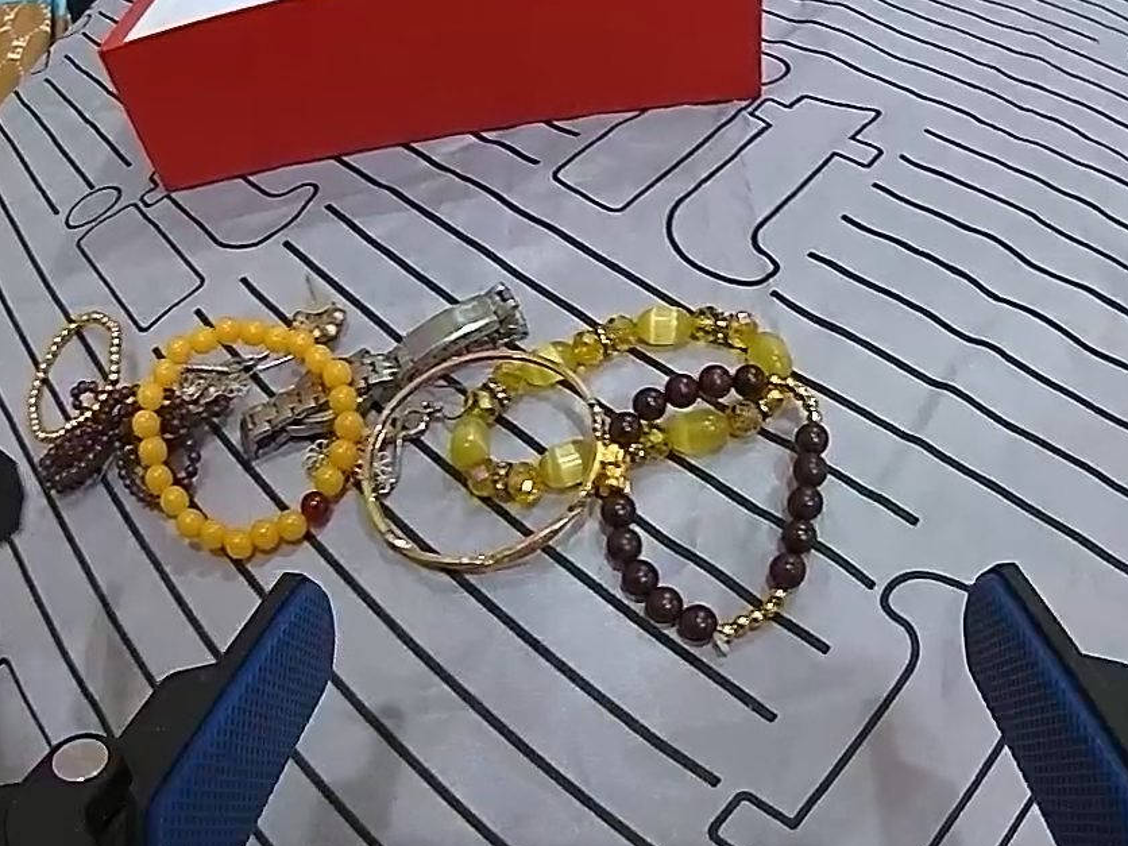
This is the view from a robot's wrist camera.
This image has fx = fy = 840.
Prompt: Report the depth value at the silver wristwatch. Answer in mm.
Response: 216 mm.

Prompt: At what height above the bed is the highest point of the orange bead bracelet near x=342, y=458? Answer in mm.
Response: 22 mm.

